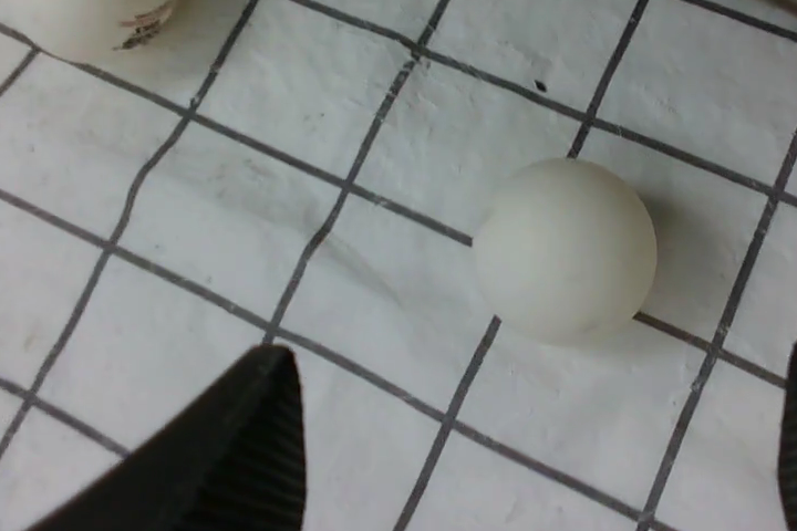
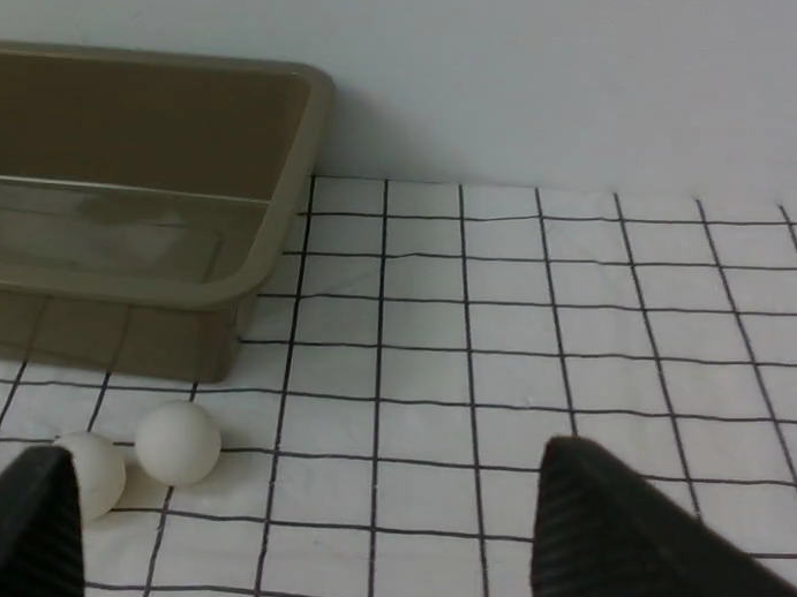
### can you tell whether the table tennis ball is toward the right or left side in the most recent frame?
left

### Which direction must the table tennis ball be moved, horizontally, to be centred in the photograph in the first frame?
left

